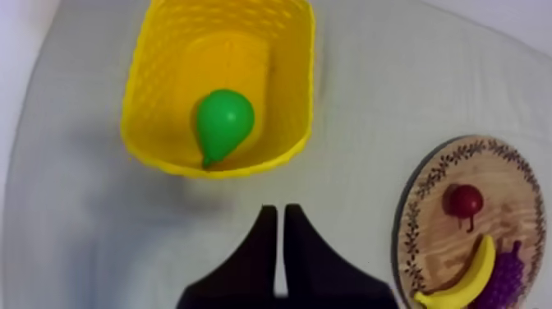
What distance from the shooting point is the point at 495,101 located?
0.46m

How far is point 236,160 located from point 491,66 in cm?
49.0

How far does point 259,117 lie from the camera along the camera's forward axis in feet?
1.38

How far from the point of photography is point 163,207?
399mm

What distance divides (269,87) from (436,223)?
308 mm

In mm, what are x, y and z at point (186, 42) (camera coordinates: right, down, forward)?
(-123, -159, 410)

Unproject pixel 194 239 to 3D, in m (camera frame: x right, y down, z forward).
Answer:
(-0.106, 0.108, 0.395)

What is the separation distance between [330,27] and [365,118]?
15.4cm

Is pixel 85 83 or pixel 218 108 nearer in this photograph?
pixel 218 108

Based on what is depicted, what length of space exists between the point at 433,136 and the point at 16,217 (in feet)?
2.19

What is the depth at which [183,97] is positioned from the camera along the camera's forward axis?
0.41 metres

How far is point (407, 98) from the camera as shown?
0.45 m

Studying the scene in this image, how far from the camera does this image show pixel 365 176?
42.4 centimetres

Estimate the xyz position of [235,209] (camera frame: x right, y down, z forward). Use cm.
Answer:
(-5.2, 6.9, 40.6)

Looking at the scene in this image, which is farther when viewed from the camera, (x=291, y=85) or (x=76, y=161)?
(x=76, y=161)

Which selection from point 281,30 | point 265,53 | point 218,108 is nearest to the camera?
point 218,108

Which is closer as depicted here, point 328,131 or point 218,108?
point 218,108

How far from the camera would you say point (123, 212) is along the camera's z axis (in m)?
0.39

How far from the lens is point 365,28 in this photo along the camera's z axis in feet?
1.52

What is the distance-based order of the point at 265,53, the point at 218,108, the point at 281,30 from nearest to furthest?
the point at 218,108 → the point at 281,30 → the point at 265,53

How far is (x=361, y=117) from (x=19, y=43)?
572 mm

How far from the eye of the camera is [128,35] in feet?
1.41

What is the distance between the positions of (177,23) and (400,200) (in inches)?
15.06
